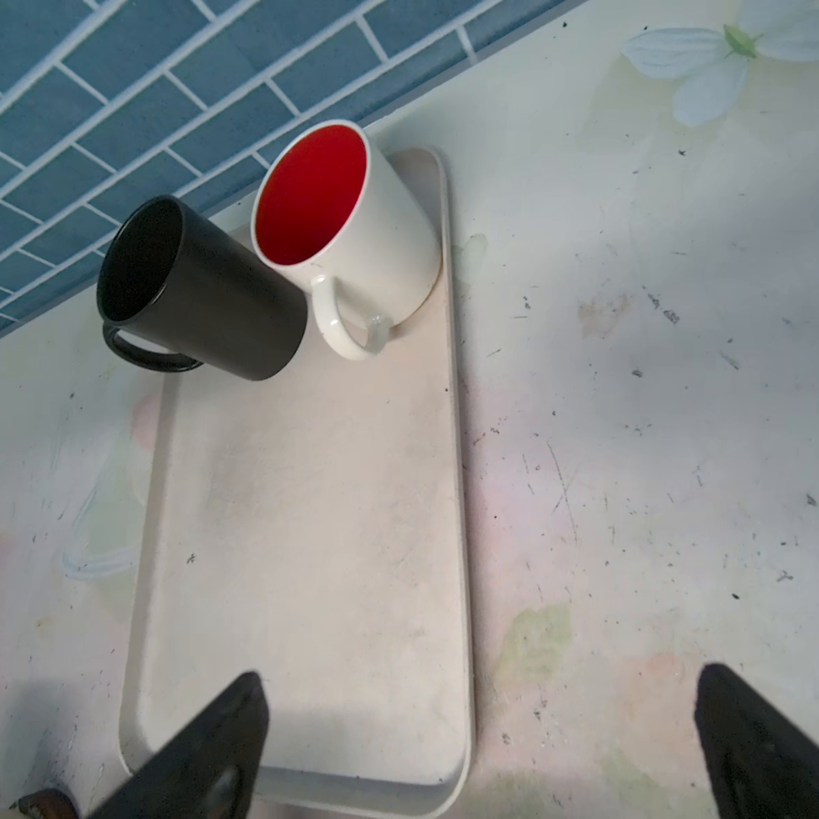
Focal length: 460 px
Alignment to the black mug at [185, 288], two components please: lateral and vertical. 164 mm left; 36 mm up.
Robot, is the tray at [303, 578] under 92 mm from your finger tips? No.
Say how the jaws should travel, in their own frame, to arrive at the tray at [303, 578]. 107 mm left; 123 mm down; 160 mm forward.
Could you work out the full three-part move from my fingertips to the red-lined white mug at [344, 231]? 63 mm left; 66 mm up; 186 mm forward.
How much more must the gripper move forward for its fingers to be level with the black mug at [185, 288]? 210 mm.
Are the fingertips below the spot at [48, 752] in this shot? No.
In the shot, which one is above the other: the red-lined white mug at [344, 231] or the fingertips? The red-lined white mug at [344, 231].
